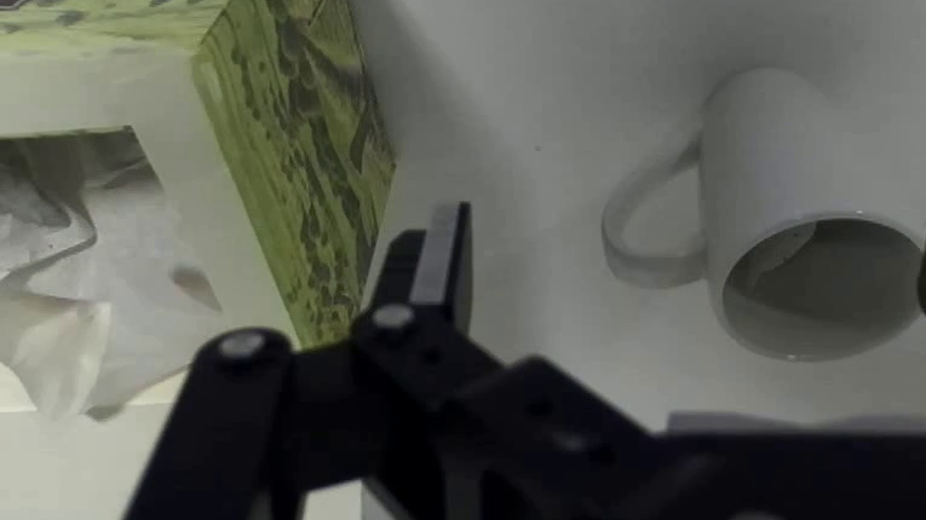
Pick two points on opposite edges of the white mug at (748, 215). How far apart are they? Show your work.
Actual size ~ 10.4 cm
Edge pixels: (678, 143), (875, 345)
Size in pixels = sqrt((875 - 678)**2 + (345 - 143)**2) = 282 px
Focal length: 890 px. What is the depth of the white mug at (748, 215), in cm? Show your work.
Depth = focal length * actual size / size in pixels = 890 * 10.4 / 282 = 32.8 cm
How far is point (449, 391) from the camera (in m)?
0.098
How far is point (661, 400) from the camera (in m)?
0.479
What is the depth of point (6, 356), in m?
0.288
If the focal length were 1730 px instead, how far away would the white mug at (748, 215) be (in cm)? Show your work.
Depth = focal length * actual size / size in pixels = 1730 * 10.4 / 282 = 63.8 cm
